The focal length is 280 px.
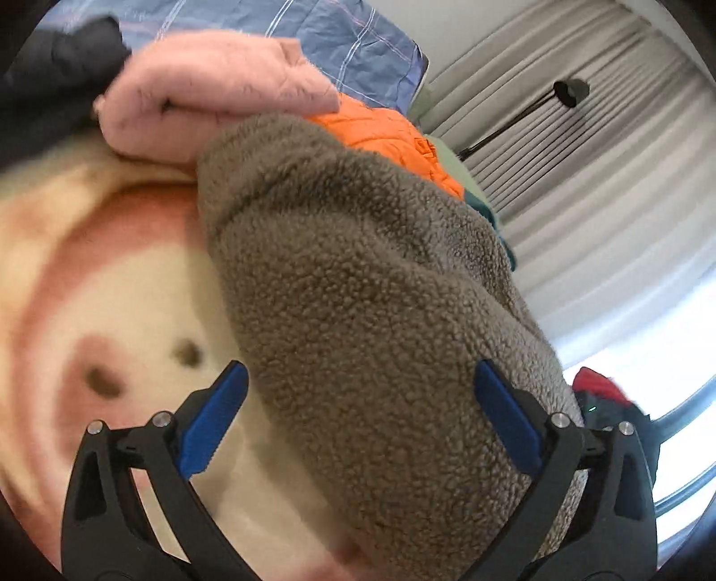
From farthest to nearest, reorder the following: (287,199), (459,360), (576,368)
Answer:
(576,368) > (287,199) > (459,360)

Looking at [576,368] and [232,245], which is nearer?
[232,245]

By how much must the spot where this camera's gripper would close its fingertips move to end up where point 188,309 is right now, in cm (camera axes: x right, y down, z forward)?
(-9.4, -2.2, 0.3)

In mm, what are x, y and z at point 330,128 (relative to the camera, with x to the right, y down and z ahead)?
(-29, -174, 266)

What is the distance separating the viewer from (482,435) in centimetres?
8.7

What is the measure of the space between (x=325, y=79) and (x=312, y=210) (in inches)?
7.24

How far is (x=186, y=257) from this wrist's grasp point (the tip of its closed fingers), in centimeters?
11.9

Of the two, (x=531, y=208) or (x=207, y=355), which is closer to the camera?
(x=207, y=355)

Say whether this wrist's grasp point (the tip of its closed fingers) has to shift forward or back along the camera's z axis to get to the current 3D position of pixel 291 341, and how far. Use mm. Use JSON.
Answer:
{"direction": "back", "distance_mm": 20}

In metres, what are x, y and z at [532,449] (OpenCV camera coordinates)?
(0.052, 0.048, 0.058)

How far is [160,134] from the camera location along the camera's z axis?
0.14 m

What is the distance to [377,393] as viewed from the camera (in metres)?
0.10

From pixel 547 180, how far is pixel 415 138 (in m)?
0.92

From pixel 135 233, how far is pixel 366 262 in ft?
0.47

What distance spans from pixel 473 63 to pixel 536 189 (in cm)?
82.6

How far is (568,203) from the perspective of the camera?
856 millimetres

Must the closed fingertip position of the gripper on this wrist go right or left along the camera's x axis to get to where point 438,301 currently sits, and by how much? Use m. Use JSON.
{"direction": "right", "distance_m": 0.033}

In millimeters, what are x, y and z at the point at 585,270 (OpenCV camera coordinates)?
(941, -65, 839)

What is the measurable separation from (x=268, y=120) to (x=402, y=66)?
1094 mm

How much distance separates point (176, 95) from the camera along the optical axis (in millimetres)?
129

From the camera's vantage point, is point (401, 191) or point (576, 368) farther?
point (576, 368)

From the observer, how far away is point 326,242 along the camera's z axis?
0.373 ft

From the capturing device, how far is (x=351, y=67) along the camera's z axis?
2.438 ft

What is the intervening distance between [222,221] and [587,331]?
1.23 metres

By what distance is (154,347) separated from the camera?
111 millimetres

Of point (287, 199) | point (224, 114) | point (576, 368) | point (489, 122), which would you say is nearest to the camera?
point (287, 199)

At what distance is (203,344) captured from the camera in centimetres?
12.9
